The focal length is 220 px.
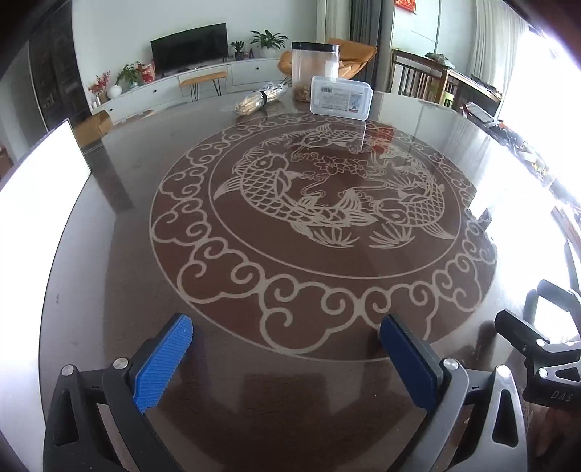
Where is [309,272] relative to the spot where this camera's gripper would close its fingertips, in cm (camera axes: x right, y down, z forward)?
(1.4, -2.2, 0.0)

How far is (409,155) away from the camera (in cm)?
22.3

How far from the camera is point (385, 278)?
0.419ft

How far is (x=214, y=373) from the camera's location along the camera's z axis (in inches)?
3.78

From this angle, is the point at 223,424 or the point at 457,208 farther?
the point at 457,208

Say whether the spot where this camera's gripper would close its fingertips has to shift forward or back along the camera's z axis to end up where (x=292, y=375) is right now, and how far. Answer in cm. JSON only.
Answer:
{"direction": "back", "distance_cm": 3.4}

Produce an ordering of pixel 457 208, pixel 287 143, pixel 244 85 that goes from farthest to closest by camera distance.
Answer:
pixel 244 85 → pixel 287 143 → pixel 457 208

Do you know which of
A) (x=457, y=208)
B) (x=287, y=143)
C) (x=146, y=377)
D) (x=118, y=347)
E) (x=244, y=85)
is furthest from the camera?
(x=244, y=85)

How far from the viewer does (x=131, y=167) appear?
21.5 centimetres

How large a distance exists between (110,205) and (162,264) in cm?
11.8

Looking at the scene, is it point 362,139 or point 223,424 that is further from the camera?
point 362,139

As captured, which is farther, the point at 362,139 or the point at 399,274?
the point at 362,139

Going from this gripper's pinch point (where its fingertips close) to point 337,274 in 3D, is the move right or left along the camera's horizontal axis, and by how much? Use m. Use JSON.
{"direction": "right", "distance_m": 0.031}

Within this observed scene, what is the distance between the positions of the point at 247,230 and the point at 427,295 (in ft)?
0.42

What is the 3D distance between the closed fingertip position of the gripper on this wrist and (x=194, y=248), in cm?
7.1

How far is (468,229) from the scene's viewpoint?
0.505 ft

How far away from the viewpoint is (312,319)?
0.11 metres

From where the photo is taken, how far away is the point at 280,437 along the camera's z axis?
0.255ft

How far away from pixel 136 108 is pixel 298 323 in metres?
2.99

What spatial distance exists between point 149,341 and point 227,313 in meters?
0.05

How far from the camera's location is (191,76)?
1.75m

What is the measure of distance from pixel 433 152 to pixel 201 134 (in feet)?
1.04

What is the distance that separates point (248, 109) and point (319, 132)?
0.379ft

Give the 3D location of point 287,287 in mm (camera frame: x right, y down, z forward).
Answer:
(1, 20, 125)

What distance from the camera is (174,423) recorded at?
3.05 inches

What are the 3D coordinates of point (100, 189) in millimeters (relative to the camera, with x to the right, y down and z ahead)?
(-224, -76, 195)

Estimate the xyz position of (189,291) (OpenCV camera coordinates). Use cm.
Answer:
(-5.7, 2.4, 12.3)
